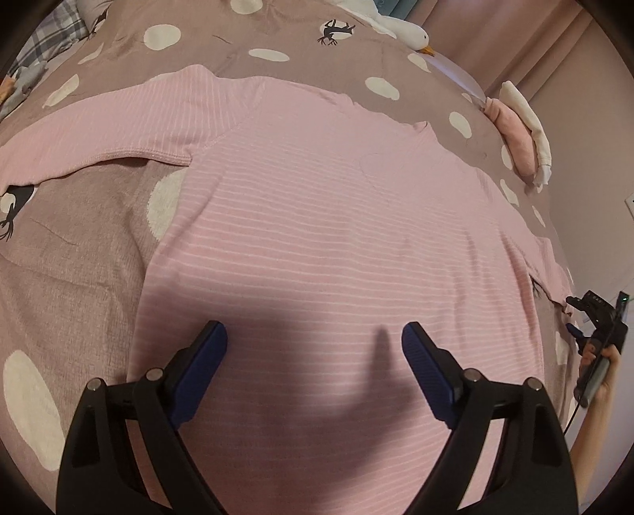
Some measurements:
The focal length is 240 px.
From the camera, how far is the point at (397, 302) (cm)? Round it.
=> 15 cm
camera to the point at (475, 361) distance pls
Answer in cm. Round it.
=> 15 cm
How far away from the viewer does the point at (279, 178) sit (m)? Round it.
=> 0.16 m
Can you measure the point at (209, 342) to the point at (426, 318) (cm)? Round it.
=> 13 cm
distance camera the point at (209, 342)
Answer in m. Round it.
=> 0.09 m
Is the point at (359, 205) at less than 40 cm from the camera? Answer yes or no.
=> Yes
